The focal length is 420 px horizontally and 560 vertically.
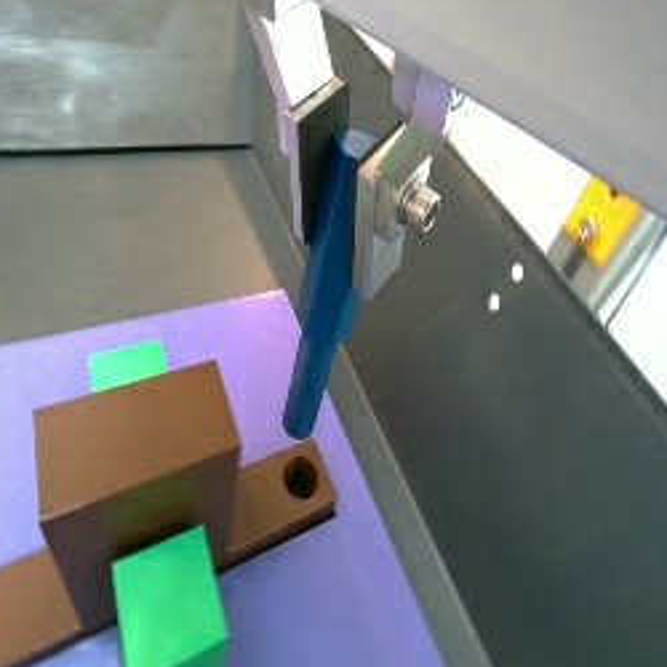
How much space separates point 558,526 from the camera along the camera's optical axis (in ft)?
0.757

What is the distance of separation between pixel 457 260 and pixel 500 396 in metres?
0.073

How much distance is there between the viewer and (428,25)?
74 millimetres

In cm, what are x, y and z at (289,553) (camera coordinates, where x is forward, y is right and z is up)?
(20.6, -2.2, -8.2)

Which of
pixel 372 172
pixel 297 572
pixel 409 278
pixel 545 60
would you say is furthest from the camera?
pixel 409 278

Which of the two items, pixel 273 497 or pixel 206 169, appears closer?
pixel 273 497

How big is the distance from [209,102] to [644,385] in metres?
0.447

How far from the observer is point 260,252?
0.401 m

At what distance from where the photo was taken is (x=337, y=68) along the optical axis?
0.377 m

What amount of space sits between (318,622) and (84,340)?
0.577 ft

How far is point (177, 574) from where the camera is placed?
0.453 ft

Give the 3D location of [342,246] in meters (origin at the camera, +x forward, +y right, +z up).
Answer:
(0.147, 0.003, 0.023)

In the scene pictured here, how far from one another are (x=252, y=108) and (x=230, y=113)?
0.027 m

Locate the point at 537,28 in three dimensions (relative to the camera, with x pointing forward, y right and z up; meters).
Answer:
(0.063, 0.031, 0.034)

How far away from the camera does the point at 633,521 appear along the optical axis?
8.07 inches

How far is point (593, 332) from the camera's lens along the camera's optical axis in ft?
0.725

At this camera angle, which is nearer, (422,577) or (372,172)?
(372,172)

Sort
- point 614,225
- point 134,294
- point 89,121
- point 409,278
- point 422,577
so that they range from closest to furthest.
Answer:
1. point 614,225
2. point 422,577
3. point 409,278
4. point 134,294
5. point 89,121

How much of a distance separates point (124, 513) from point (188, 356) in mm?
129

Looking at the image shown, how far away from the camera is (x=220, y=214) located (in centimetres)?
41.6

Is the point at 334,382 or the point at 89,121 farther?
the point at 89,121

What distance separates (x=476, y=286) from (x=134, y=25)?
0.404 m

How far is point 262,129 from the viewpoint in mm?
475
